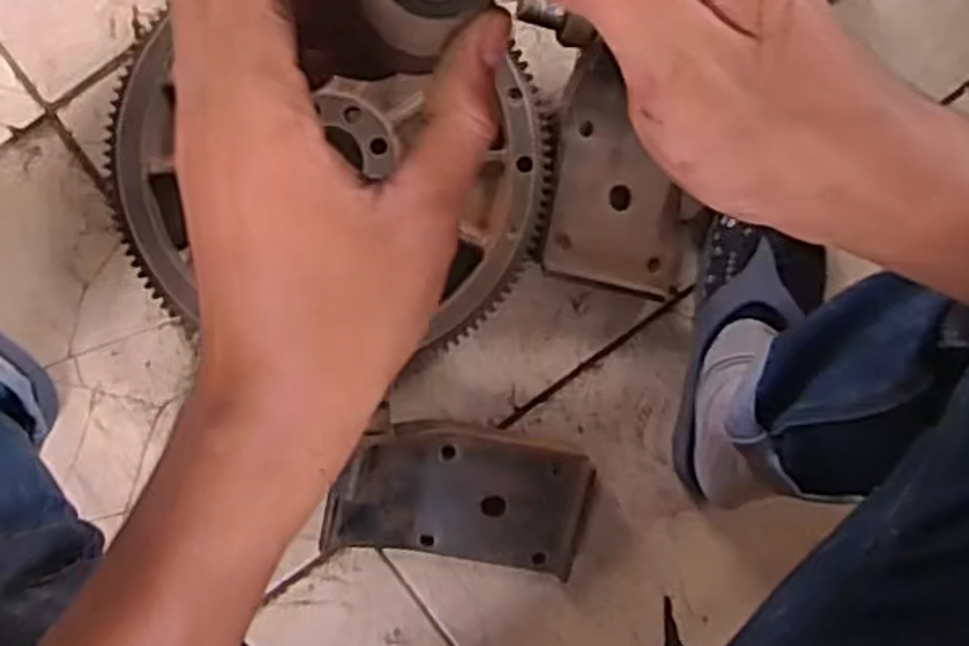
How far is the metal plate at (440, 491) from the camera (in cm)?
72.0
